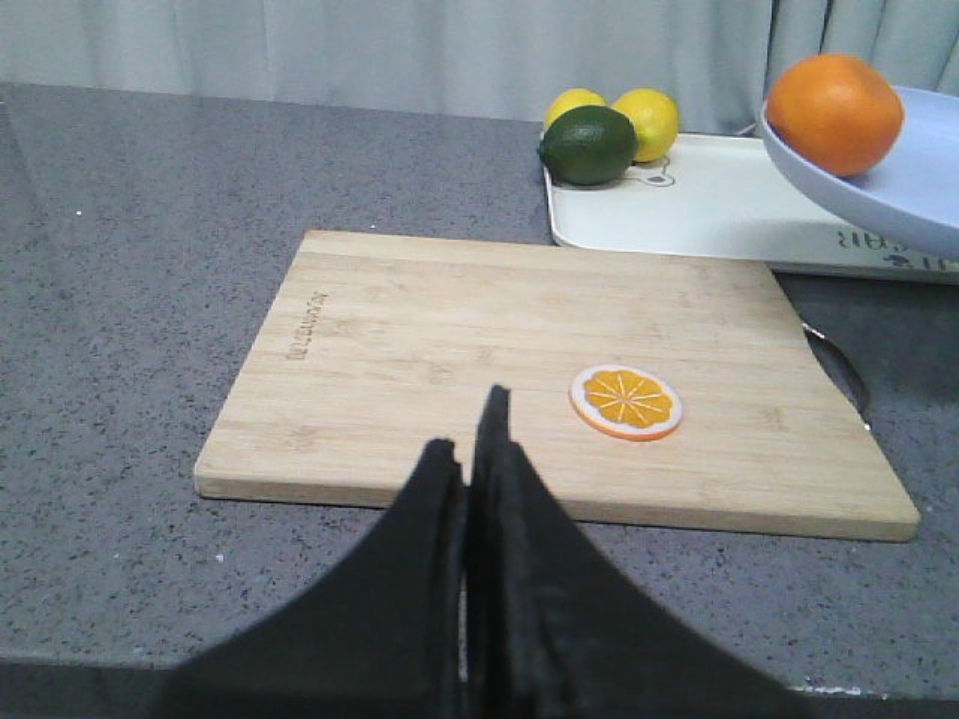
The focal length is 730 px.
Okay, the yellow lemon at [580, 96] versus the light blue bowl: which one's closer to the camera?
The light blue bowl
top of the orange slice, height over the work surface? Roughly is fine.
About 0.02 m
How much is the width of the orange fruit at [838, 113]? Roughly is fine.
About 0.07 m
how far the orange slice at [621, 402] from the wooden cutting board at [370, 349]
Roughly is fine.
About 0.14 m
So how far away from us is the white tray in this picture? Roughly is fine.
About 0.65 m
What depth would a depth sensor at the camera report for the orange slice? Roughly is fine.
About 0.38 m
